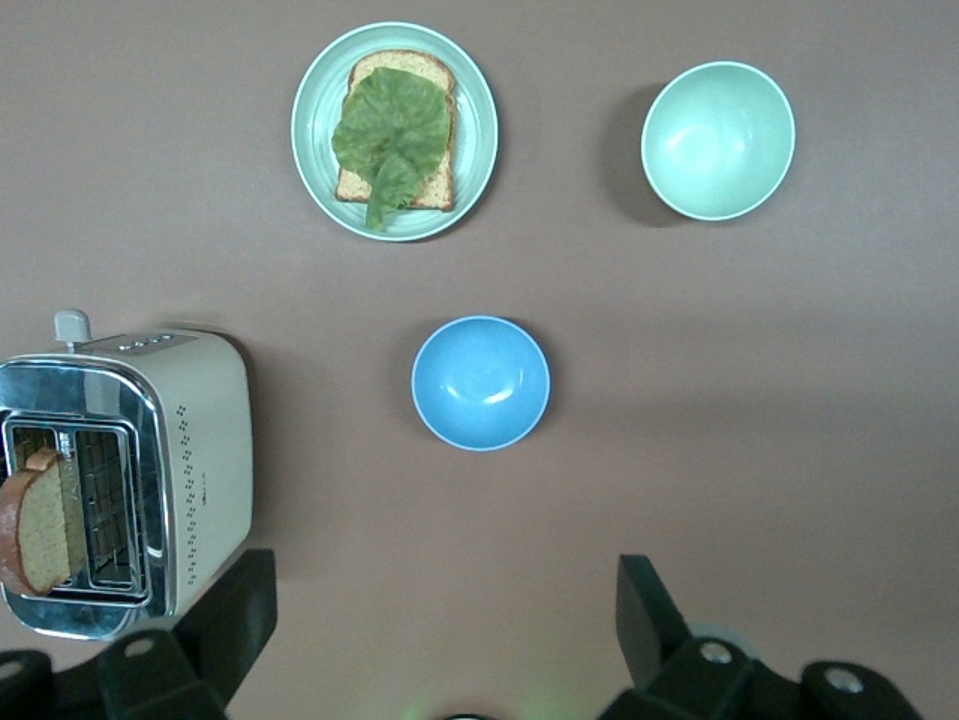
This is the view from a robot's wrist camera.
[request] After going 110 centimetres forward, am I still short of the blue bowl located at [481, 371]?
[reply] Nope
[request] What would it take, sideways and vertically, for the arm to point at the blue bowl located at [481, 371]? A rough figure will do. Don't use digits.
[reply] Right by one centimetre; up by two centimetres
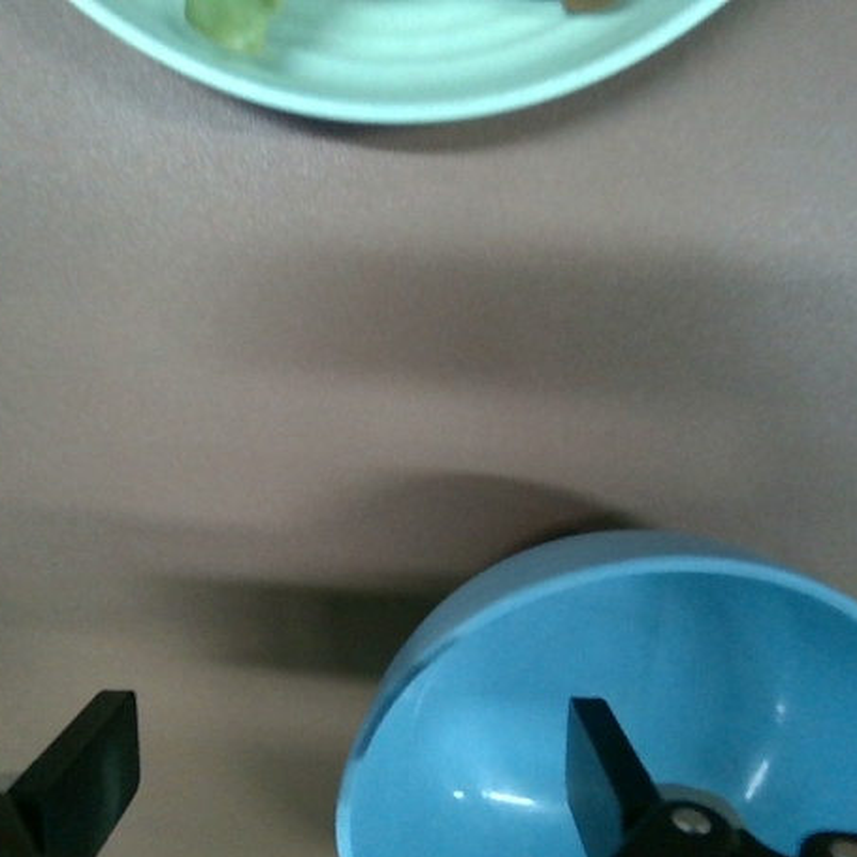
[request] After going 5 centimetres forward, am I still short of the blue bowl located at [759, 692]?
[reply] Nope
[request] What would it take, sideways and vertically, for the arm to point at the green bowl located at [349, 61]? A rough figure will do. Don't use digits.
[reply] Left by zero centimetres; up by fifteen centimetres
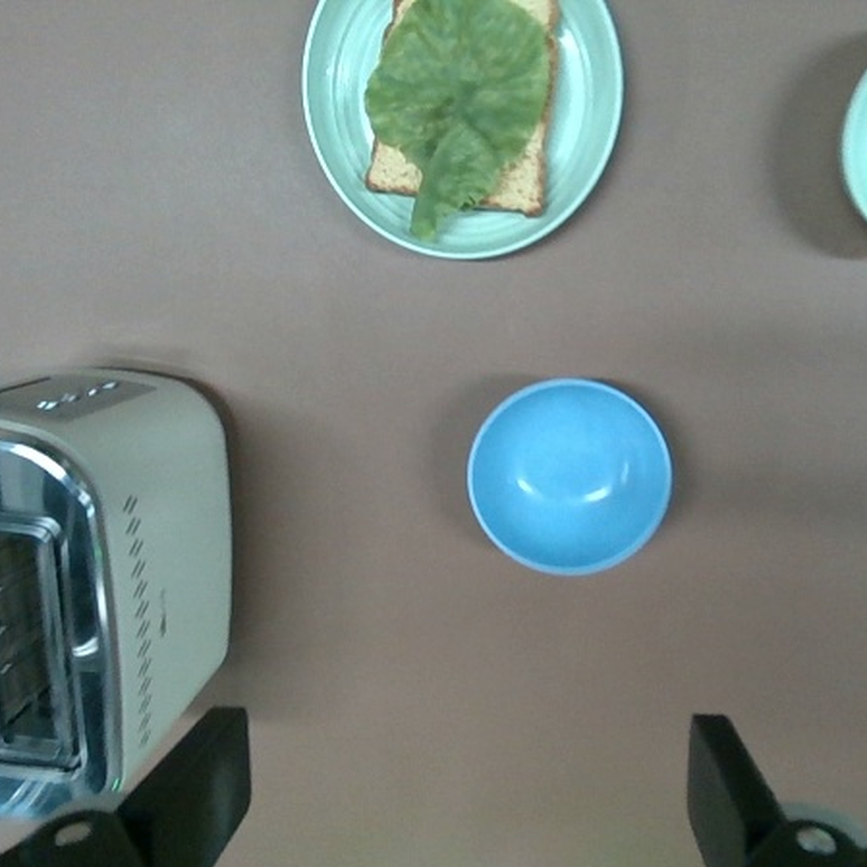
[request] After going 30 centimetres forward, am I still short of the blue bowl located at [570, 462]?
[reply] Yep
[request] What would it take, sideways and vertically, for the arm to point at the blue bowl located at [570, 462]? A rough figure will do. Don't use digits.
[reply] Right by five centimetres; up by four centimetres
